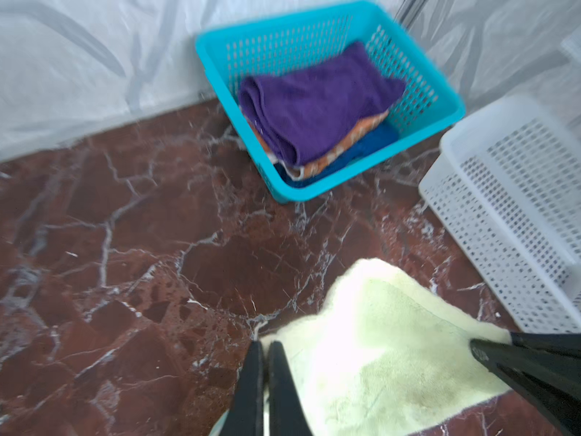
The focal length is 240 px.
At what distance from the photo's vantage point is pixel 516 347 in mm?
160

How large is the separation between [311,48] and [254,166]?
0.24 meters

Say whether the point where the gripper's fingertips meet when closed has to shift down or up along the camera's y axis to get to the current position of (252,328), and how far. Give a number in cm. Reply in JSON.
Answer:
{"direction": "down", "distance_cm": 8.5}

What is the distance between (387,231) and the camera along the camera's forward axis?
1.398 ft

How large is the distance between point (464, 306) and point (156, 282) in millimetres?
464

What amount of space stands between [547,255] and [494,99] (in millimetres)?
294

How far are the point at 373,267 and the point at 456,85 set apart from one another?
0.58m

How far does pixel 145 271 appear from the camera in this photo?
30.4 cm

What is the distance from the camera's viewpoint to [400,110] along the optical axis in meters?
0.48

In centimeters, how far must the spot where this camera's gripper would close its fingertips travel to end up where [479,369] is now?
17.6

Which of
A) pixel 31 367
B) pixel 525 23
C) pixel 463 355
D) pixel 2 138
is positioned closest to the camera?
pixel 463 355

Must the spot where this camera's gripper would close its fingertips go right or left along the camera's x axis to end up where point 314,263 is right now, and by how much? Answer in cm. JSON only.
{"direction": "right", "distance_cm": 4.3}

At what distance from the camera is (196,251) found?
1.085 ft

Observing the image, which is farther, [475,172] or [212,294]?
[475,172]

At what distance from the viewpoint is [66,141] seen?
0.33 m

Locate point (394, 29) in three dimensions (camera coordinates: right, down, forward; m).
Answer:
(0.178, -0.306, 0.442)

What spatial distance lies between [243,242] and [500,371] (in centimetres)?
27.9

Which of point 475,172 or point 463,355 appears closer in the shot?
point 463,355

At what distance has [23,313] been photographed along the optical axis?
0.835 ft

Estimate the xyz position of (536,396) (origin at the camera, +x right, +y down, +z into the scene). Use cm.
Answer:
(14.3, 9.8, 15.8)

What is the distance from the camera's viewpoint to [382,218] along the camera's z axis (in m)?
0.43

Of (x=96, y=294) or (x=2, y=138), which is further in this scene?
(x=2, y=138)

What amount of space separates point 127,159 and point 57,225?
12.2 cm

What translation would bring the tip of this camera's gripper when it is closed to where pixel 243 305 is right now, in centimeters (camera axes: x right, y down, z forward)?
(-5.4, 5.9, 23.1)

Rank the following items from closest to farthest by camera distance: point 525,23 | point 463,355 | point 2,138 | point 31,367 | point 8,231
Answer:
1. point 463,355
2. point 31,367
3. point 8,231
4. point 2,138
5. point 525,23

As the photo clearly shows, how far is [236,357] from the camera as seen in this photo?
301 millimetres

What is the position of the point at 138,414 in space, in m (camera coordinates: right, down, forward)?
(-0.169, 0.202, 0.256)
